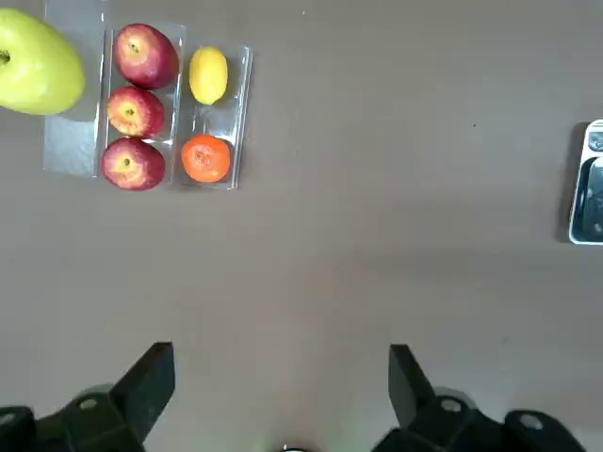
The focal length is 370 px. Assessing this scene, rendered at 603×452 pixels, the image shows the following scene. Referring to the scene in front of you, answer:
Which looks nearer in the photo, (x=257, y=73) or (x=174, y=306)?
(x=257, y=73)

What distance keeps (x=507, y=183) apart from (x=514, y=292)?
0.650 feet

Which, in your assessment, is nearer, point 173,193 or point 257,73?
point 257,73

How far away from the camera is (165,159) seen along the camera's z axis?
0.63 m

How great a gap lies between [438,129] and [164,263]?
539 millimetres

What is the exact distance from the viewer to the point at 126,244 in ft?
2.20

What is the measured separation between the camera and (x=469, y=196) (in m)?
0.63

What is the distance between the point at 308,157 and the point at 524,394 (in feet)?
1.97

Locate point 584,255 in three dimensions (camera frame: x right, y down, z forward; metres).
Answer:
(0.495, 0.043, 0.637)

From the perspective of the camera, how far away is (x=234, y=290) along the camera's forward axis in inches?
26.65

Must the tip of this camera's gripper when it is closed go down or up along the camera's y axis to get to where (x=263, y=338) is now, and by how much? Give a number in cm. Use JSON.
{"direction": "down", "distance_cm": 15.2}

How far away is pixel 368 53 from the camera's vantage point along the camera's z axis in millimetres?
595

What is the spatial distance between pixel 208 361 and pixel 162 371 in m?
0.62

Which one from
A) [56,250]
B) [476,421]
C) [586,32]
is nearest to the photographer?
[476,421]

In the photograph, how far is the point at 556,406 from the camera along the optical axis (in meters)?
0.69

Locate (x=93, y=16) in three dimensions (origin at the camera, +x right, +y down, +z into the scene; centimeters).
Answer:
(-34.3, -35.2, 59.3)

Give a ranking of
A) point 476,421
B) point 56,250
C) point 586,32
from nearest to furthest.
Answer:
point 476,421, point 586,32, point 56,250

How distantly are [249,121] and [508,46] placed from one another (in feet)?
1.44

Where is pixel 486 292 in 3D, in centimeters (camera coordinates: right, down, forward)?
(33.1, 11.1, 65.6)

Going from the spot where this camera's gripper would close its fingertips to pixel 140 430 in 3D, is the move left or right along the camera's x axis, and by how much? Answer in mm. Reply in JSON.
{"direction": "left", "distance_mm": 44}

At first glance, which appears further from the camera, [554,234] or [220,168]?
[554,234]

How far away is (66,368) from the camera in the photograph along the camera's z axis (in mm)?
720

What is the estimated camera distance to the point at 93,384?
2.373ft

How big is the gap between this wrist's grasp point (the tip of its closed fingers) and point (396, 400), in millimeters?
52

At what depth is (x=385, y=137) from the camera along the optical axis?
618 millimetres

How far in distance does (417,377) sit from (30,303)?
0.82m

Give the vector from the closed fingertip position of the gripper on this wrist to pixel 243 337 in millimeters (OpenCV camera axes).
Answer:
(-105, 151, 536)
